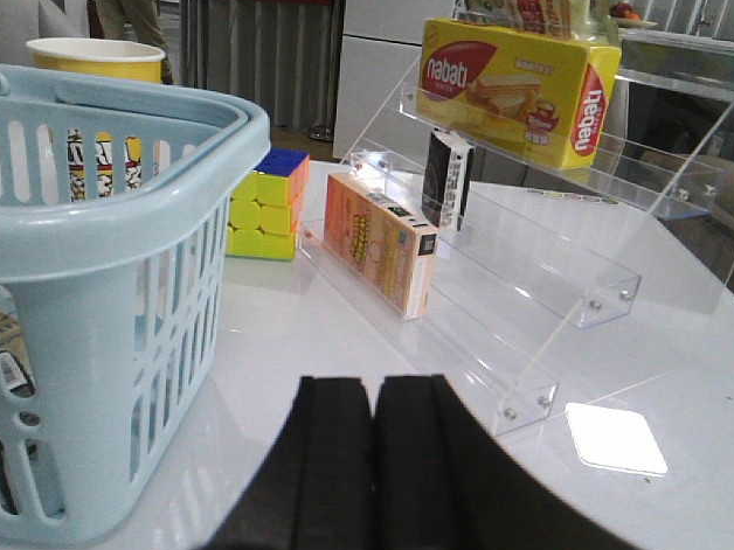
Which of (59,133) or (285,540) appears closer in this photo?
(285,540)

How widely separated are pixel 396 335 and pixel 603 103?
0.239m

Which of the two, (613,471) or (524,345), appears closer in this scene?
(613,471)

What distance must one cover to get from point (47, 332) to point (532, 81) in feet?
1.254

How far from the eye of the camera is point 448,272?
59.6 cm

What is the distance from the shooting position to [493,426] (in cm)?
38.8

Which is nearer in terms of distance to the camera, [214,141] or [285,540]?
[285,540]

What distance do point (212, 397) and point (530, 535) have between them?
1.140 ft

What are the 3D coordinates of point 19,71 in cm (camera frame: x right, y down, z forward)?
(-22.1, -12.9, 36.5)

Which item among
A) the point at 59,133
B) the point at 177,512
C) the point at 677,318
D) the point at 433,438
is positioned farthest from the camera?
the point at 677,318

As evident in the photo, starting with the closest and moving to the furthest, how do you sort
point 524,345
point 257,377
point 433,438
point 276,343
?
point 433,438, point 257,377, point 276,343, point 524,345

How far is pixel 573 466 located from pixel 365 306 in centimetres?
21.8

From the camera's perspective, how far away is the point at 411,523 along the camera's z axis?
0.249 ft

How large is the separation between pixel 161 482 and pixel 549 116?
366 mm

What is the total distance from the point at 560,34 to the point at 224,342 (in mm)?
367

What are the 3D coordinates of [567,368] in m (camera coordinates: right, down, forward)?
(0.161, 0.075, 0.468)

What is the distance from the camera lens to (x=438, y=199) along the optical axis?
19.16 inches

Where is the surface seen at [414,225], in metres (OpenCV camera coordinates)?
(0.039, -0.040, 0.469)

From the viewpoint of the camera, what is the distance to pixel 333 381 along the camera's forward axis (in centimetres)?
10.9

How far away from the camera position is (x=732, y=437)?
0.413 metres

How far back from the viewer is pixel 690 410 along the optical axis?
43.6cm

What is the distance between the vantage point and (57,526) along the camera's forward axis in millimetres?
267

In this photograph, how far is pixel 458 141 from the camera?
0.479 metres
